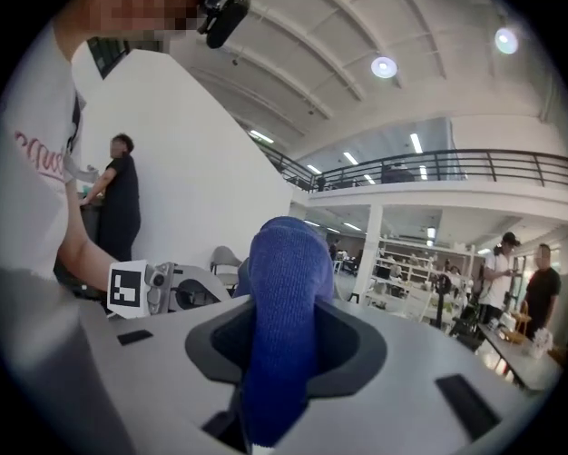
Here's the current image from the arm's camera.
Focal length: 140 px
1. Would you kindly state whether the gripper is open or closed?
The gripper is closed around a blue fabric item.
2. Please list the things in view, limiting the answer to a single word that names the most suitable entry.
People
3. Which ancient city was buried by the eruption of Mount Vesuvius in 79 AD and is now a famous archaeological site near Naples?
The city was Pompeii.
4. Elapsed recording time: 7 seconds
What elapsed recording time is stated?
7 seconds
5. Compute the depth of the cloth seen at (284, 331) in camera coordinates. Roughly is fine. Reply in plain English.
The camera is separated from the cloth seen at (284, 331) by 8 cm.
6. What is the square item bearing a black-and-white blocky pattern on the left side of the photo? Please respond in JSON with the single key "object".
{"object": "fiducial marker"}
